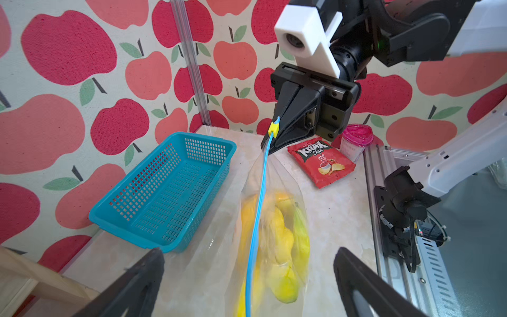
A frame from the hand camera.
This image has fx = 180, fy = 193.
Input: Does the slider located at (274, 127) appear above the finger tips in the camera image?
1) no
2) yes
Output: 2
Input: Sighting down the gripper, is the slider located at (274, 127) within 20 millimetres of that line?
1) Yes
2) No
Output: 2
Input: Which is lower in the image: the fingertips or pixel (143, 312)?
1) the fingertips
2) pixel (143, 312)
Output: 2
